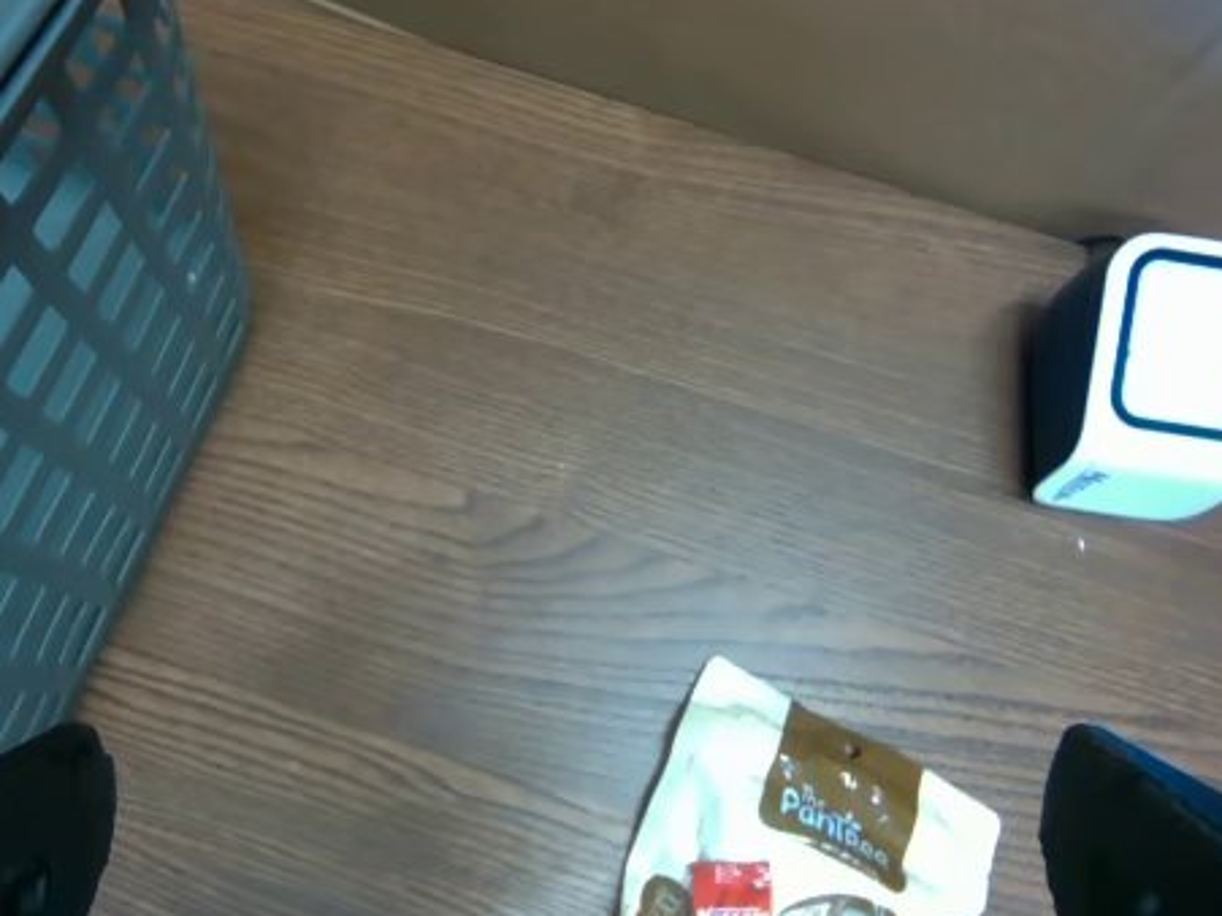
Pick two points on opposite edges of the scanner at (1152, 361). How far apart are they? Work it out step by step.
True size: about 14.1 cm
Endpoints: (1135, 519), (1166, 233)
Apparent size = sqrt((1166 - 1135)^2 + (519 - 233)^2) = 288 px
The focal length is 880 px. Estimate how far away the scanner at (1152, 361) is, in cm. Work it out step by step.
Depth = focal length * true size / apparent size = 880 * 14.1 / 288 = 43.1 cm
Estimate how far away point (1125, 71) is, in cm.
40.9
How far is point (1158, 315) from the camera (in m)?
0.406
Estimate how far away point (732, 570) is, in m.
0.436
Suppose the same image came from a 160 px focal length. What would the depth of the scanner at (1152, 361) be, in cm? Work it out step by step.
Depth = focal length * true size / apparent size = 160 * 14.1 / 288 = 7.8 cm
